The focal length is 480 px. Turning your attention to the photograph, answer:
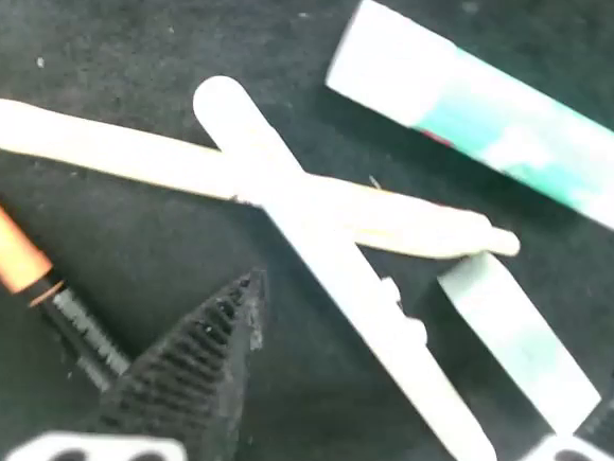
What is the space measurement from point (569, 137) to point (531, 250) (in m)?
0.039

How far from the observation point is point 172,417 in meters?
0.085

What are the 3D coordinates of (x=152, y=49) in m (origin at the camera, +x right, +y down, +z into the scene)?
(-0.038, -0.044, 0.117)

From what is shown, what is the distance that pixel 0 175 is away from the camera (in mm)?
126

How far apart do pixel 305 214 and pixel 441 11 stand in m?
0.059

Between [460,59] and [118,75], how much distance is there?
0.081 metres

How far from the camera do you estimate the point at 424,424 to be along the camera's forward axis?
15.6cm

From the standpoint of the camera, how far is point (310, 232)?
0.119m

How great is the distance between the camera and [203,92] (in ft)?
0.389

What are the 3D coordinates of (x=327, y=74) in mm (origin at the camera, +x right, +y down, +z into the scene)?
(5, -39, 120)

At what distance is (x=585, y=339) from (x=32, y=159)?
166 millimetres

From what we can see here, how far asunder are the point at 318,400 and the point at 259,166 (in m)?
0.078

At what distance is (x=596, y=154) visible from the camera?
0.365ft

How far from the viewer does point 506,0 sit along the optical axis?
0.378 feet

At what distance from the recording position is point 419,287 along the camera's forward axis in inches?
5.49

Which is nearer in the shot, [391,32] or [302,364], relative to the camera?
[391,32]

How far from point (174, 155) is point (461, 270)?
8.1 cm

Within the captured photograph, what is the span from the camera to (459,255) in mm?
132

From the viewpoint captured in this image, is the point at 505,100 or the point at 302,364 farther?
the point at 302,364

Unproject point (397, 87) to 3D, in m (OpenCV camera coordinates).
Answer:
(0.020, -0.031, 0.105)
